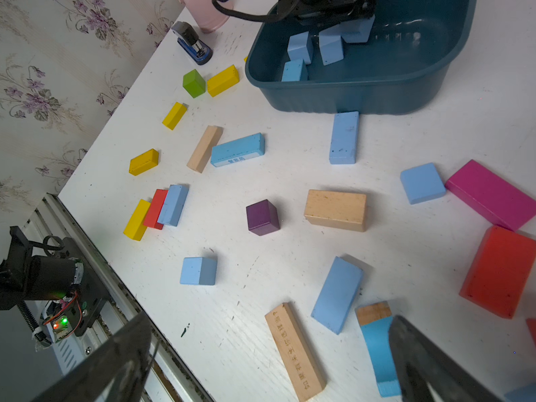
Up-down offset from the TCP line to the brick @ x=489, y=194, per the wrist camera? Use mm. Answer: Go 5mm up.
What is the current distance between the fingertips and the plain wood block @ x=308, y=383? Use mm. Answer: 152mm.
How far ahead of the fingertips is the light-blue block @ x=339, y=290, measured along the gripper's pointing direction? Use mm. Answer: 95mm.
